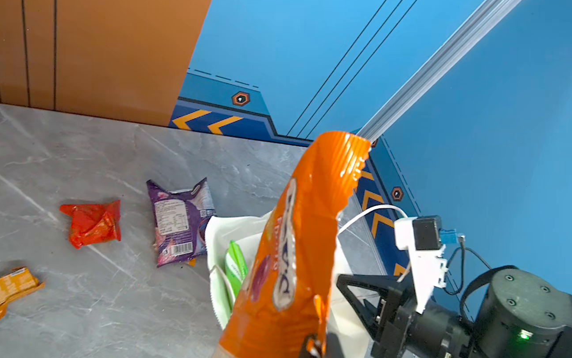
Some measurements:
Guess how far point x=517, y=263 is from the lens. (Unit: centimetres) 61.9
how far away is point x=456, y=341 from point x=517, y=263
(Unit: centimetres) 49.5
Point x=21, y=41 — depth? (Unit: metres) 0.528
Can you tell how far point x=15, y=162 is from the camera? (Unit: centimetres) 54.8
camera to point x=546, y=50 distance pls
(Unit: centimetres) 58.8
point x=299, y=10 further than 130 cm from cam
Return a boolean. false
